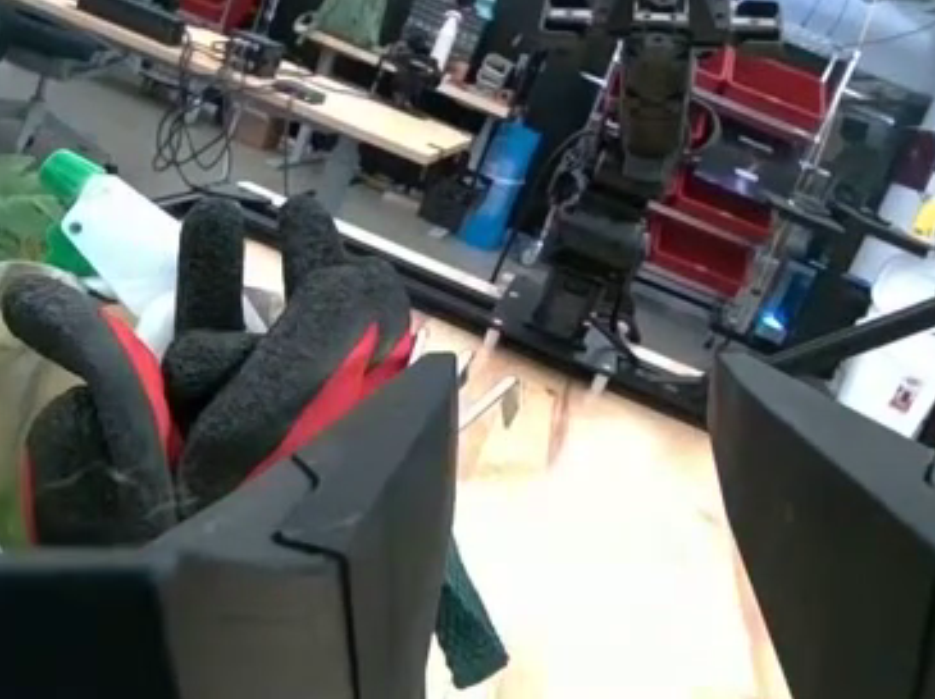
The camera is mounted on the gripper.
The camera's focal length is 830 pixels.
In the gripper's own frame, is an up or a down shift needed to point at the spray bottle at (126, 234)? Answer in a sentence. In the gripper's frame, the vertical direction toward the spray bottle at (126, 234) is down.
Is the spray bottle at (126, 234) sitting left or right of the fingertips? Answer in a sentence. For alignment with the spray bottle at (126, 234), the direction of travel is left.
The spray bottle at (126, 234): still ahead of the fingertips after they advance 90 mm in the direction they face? Yes.
